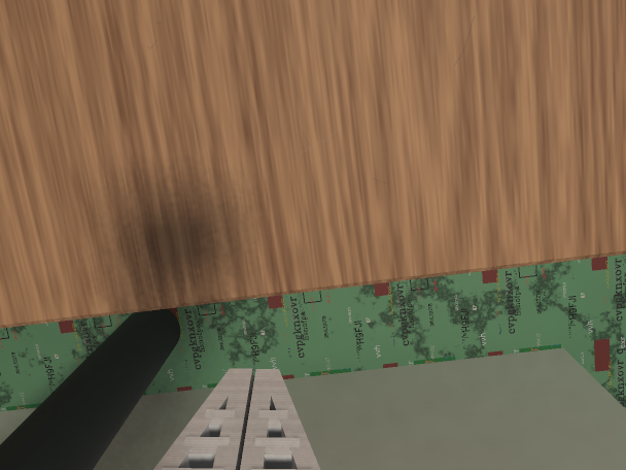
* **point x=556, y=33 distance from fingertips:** 6.8 inches
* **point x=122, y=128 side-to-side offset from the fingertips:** left: 2.4 inches
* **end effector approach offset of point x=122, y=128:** 5.1 inches
